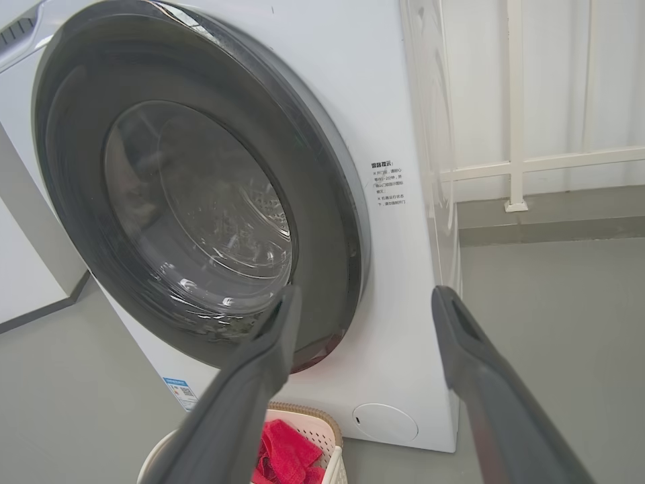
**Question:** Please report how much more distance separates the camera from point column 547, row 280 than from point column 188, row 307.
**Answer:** 28.5 cm

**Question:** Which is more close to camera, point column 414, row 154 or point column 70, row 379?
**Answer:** Point column 414, row 154

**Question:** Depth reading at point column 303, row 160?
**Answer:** 29.2 cm

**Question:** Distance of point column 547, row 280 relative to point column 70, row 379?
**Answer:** 137.4 cm

